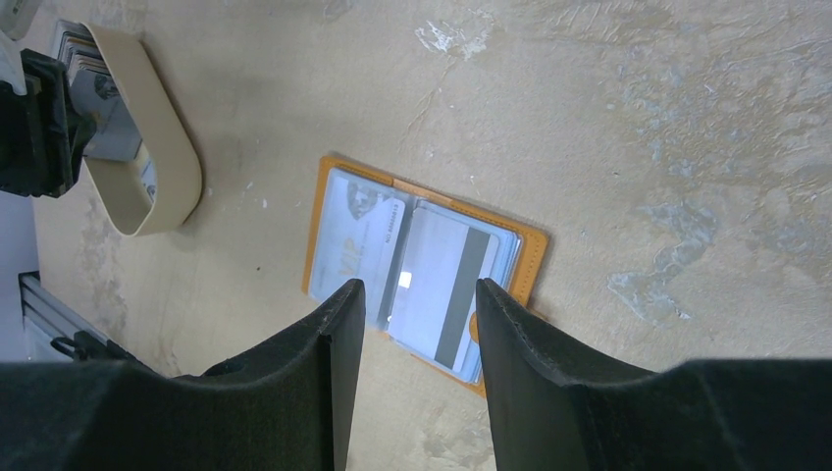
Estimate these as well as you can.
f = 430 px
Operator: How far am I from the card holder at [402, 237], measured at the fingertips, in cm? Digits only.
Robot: 10.8
